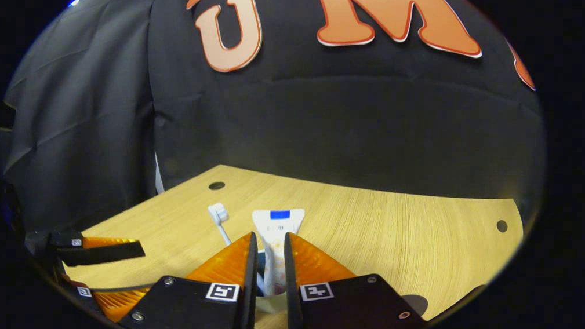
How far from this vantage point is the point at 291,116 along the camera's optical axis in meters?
0.443

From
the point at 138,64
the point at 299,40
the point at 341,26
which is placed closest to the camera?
the point at 341,26

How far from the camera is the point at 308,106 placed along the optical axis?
0.407 m

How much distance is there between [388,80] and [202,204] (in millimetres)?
528

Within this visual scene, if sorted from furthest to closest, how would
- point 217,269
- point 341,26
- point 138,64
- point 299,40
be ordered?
1. point 138,64
2. point 299,40
3. point 341,26
4. point 217,269

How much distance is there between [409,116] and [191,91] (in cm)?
66.2

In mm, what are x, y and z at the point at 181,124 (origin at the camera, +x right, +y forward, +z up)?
(-419, 594, 173)

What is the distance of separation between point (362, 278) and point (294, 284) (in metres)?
0.034

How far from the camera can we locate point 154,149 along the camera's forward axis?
2.026 ft

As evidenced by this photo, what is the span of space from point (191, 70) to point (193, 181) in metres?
0.443

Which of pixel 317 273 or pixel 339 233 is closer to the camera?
pixel 317 273

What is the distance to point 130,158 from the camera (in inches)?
21.06

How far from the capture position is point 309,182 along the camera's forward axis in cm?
49.4

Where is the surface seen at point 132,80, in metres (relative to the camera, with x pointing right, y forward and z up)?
(-0.622, 0.447, 0.381)

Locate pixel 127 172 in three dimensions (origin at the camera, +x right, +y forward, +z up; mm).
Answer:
(-692, 549, -49)

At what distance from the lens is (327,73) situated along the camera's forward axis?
34.7cm

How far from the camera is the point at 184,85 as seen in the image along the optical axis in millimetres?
525

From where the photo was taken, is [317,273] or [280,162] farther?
[280,162]

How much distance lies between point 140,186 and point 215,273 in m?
0.812

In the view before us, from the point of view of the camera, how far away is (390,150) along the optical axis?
14.33 inches

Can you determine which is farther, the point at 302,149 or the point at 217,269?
the point at 302,149

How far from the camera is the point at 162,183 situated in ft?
2.137

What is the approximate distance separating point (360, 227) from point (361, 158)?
0.180 m
